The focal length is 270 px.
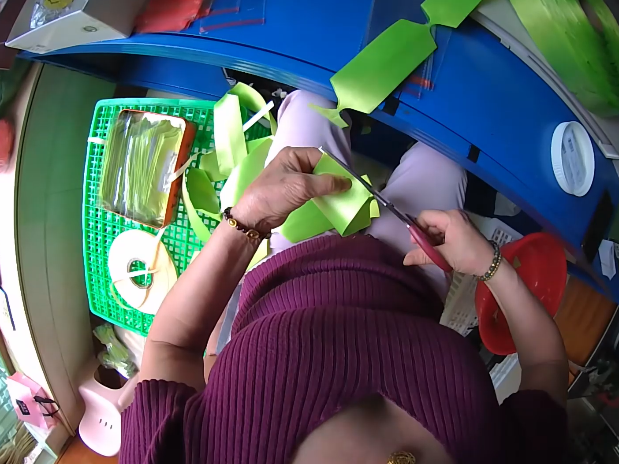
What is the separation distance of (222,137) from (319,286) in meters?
0.389

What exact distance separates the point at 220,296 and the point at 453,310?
61.0 centimetres

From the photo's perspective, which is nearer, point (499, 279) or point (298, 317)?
point (298, 317)

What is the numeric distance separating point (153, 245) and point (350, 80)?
552 mm

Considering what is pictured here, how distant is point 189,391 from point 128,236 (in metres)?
0.542

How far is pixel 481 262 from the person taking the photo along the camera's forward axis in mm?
258

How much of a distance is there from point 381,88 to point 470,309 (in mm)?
622

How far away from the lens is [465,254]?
266 mm

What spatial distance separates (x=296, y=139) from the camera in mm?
405

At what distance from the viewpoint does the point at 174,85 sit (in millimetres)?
733

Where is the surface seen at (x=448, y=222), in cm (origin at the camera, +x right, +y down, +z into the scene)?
(16.1, -1.3, 28.4)

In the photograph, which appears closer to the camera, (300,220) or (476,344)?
(300,220)

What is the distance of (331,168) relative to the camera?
26.9 centimetres

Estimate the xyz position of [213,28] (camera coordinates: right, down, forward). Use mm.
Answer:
(-126, -275, 270)

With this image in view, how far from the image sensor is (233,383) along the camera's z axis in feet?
0.522

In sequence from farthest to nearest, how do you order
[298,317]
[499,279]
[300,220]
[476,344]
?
[476,344] → [300,220] → [499,279] → [298,317]

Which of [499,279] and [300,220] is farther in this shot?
[300,220]

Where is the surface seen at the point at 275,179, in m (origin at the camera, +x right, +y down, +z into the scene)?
(-0.031, -0.049, 0.246)

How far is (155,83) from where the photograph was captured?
734mm

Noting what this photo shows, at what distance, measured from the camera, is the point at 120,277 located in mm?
598

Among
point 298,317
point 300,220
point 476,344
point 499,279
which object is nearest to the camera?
point 298,317

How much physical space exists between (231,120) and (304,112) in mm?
190

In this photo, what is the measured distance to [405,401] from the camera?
15.4 cm
